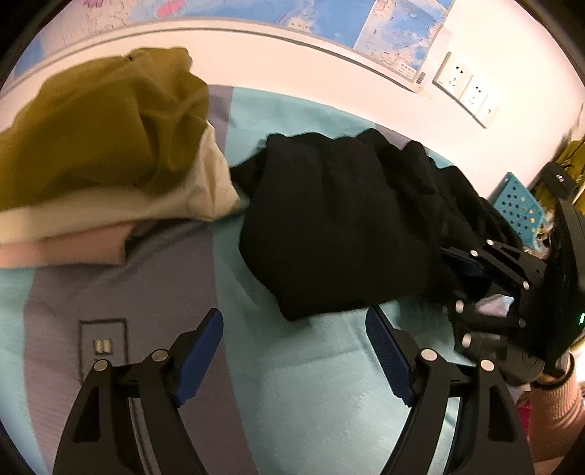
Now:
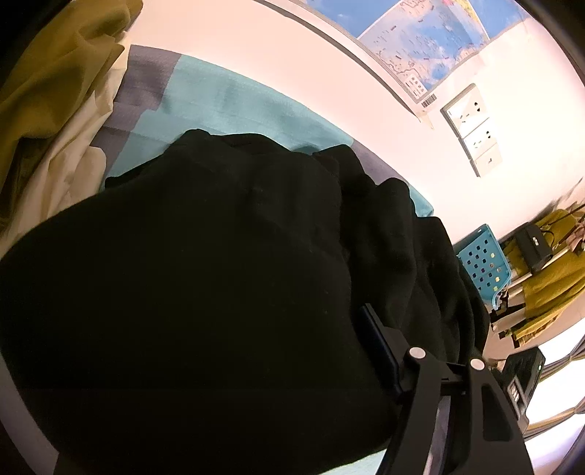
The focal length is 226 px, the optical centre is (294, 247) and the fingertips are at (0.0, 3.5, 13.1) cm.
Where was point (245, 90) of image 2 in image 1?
[289, 104]
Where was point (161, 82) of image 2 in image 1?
[225, 109]
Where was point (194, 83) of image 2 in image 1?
[251, 107]
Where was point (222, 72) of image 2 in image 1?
[269, 95]
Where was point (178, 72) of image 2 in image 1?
[236, 100]
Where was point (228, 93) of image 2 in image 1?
[277, 109]
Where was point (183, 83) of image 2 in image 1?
[243, 107]
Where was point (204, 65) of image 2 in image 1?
[254, 92]
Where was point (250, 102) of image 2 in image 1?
[294, 112]
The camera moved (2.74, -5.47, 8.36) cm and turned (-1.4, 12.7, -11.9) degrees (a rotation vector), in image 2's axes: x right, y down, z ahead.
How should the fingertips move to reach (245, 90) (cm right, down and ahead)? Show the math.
Match in image 1: (289, 104)
Lens distortion: too large to triangulate
Depth by eye ~ 19.7 cm
Right of the camera ~ -5.3 cm
Down from the camera ~ -17.2 cm
From the fingertips = (right, down, depth) - fingertips = (-5.3, -17.2, 19.7) - (0.0, 3.5, 13.1) = (-5.3, -20.7, 6.6) cm
Would closing now pinch that exact spot? no
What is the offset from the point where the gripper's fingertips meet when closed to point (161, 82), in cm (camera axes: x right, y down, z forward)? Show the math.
Match in image 1: (225, 109)
Lens distortion: too large to triangulate
Depth by eye ~ 15.3 cm
Right of the camera ~ -13.6 cm
Down from the camera ~ -17.0 cm
From the fingertips = (right, down, depth) - fingertips = (-13.6, -17.0, 15.3) - (0.0, 3.5, 13.1) = (-13.6, -20.5, 2.2) cm
Would closing now pinch that exact spot? no
